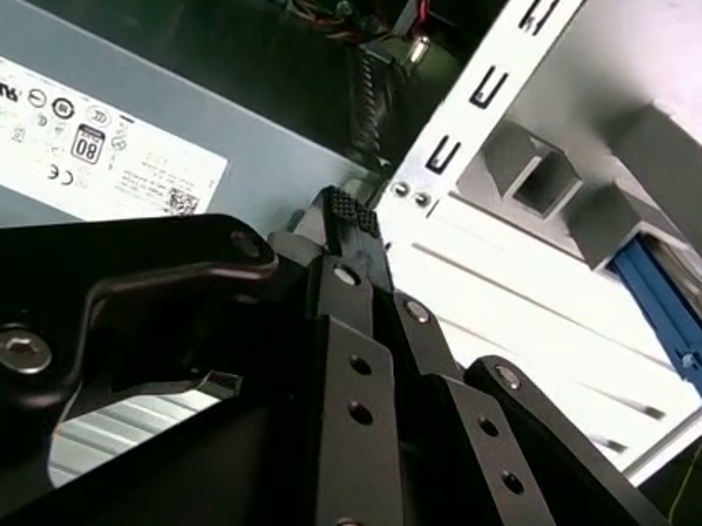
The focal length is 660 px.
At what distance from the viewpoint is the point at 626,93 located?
1.171 ft

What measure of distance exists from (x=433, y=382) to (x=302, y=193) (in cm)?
12.0

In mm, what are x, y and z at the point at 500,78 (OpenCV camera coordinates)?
(39, -49, 179)

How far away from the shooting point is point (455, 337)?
1.477 feet

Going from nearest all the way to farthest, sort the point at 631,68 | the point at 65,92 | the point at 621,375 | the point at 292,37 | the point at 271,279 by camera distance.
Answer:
the point at 271,279, the point at 65,92, the point at 292,37, the point at 631,68, the point at 621,375

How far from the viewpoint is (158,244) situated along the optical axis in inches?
3.97

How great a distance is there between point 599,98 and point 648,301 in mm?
109

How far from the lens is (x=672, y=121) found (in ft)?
1.127

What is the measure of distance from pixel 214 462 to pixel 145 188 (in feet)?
0.501

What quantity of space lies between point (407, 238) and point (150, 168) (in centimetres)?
8.5

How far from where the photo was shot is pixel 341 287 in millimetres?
117

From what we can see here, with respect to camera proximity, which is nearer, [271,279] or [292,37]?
[271,279]

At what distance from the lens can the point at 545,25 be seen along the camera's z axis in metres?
0.172

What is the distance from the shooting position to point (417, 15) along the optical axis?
18.3 centimetres

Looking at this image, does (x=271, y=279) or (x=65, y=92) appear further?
(x=65, y=92)

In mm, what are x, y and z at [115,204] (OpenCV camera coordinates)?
(-79, -19, 214)

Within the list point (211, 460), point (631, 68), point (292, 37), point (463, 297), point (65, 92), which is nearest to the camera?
point (211, 460)

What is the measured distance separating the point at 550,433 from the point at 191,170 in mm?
141

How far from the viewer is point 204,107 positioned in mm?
197

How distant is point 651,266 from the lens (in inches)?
13.49

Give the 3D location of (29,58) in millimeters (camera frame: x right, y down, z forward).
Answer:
(-96, -61, 188)

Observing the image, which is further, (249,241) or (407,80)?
(407,80)

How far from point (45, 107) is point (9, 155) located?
0.022m
